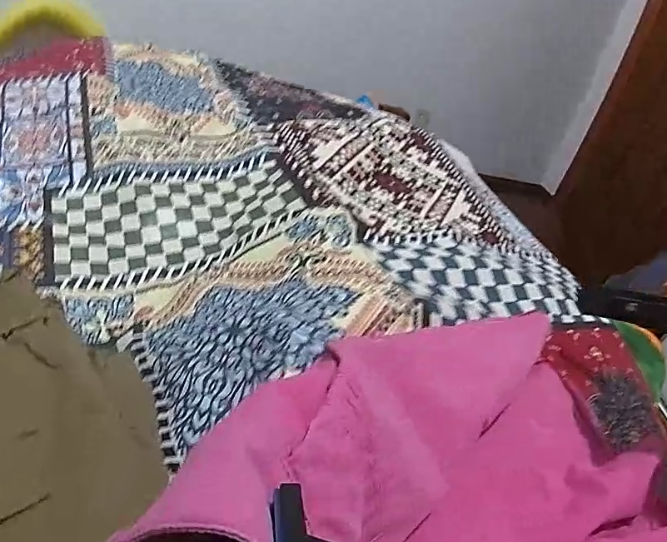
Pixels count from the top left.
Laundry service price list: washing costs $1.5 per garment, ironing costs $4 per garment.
What depth does the camera see point x=221, y=67 at in cm? Number only.
62.1

If I'm looking through this camera, how far away is the patchwork bedspread at pixel x=181, y=229 in cm? Number only.
39.1

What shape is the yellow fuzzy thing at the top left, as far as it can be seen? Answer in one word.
Curved

How far is the white wall at pixel x=348, y=2 from me, looking through this camera in cm? Number only.
138.7

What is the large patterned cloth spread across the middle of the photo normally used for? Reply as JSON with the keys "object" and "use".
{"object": "patchwork bedspread", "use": "covering a bed"}

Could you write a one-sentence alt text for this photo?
A pink garment and an olive-brown cloth lie on a colourful patchwork cover in a room with pale walls.

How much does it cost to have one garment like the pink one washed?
$1.5 per garment

